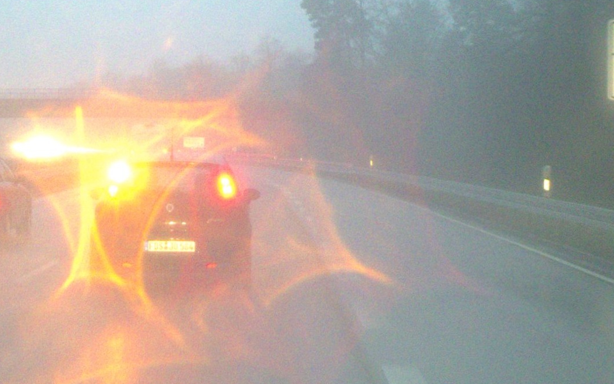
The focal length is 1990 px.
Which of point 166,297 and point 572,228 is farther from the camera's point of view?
point 572,228

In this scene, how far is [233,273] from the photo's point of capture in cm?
1916

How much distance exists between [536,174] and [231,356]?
991 inches

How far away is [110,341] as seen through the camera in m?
19.0

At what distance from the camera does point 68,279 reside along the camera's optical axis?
19.0 metres

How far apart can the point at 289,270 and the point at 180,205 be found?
48.4 inches

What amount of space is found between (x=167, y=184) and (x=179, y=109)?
28.7 inches

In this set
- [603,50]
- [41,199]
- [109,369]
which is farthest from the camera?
[603,50]

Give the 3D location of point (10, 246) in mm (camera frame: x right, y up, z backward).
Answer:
(-4187, -766, -28116)

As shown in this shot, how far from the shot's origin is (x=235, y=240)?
1907cm

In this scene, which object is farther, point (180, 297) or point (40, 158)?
point (40, 158)

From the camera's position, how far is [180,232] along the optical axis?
19.0 m

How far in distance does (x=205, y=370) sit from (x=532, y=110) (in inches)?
998

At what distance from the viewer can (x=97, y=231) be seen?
1903 centimetres

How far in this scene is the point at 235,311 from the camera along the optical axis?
748 inches

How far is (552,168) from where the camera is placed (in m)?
43.5

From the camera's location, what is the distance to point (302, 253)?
751 inches

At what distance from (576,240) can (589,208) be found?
0.75m

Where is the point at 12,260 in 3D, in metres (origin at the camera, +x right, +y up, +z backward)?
(-4.16, -0.96, -28.12)

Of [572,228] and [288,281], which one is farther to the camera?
[572,228]

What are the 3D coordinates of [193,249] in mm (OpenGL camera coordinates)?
(-1085, -548, -19067)

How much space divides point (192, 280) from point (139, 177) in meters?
1.11

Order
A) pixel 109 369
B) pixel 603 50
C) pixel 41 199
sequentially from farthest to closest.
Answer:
pixel 603 50 → pixel 41 199 → pixel 109 369
